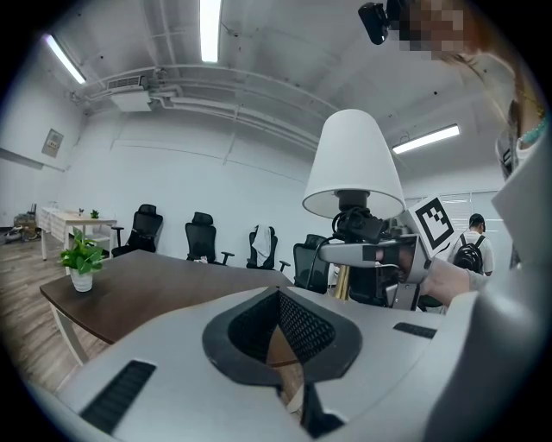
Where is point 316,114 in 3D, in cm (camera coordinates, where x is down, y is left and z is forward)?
(-200.1, -74.1, 194.8)

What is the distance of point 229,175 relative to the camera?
7.039ft

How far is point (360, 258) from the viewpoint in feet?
0.479

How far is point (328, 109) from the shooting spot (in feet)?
6.920

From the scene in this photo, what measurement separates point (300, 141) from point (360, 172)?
96.75 inches

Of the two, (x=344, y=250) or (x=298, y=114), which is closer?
(x=344, y=250)

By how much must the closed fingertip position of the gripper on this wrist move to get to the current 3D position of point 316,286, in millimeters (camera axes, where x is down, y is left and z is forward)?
(657, -447, 1220)

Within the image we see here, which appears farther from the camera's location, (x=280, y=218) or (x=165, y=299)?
(x=280, y=218)

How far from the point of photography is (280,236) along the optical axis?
7.792 ft

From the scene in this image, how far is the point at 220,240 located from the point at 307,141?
2.315 metres

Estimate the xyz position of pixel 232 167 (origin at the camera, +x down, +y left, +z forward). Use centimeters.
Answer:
(-97.2, 77.6, 215.9)

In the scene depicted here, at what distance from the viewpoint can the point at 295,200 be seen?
2492mm

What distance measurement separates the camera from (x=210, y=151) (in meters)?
2.043

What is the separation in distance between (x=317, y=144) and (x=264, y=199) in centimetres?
143.5

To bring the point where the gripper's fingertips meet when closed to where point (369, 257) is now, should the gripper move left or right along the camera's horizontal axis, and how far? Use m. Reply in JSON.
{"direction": "right", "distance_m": 0.110}

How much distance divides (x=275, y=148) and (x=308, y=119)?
1.056 metres

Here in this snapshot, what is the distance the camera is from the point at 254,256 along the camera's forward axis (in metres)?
2.035

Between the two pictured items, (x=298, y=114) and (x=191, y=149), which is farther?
(x=298, y=114)

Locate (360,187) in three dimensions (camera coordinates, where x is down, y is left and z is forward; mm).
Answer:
(-39, -94, 128)

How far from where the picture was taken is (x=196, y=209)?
1.975 m

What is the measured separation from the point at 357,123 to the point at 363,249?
192mm

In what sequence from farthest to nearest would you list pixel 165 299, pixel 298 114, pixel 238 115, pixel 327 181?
1. pixel 298 114
2. pixel 238 115
3. pixel 165 299
4. pixel 327 181

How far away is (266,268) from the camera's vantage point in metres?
2.155

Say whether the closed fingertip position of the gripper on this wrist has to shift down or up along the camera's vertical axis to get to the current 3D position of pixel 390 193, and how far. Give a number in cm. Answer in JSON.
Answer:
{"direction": "up", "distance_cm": 8.7}

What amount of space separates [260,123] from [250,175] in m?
0.910

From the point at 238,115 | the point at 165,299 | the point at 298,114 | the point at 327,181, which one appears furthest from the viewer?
the point at 298,114

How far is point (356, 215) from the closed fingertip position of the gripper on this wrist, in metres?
0.130
